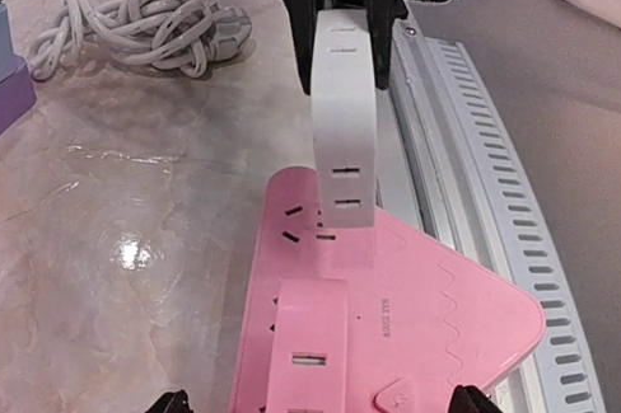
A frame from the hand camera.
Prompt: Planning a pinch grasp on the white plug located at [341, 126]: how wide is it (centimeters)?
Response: 1.6 cm

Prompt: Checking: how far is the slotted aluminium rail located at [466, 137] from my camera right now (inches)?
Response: 11.5 in

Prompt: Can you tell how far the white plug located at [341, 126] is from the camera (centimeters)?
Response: 11.3 cm

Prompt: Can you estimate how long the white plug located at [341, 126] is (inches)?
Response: 2.7 in

